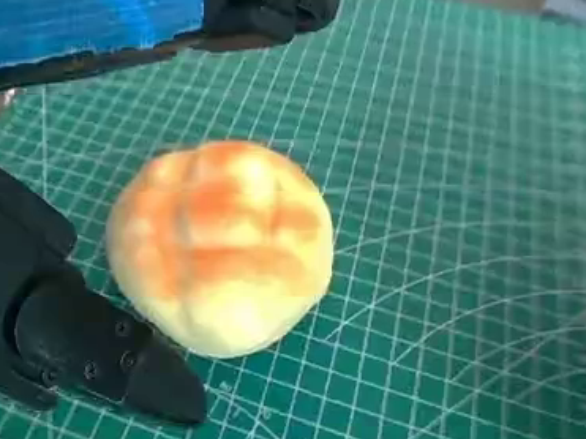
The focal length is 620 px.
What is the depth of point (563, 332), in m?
0.225
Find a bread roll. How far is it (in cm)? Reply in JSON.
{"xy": [218, 239], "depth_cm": 19.5}
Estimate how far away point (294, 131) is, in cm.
29.2
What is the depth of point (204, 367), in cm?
21.6
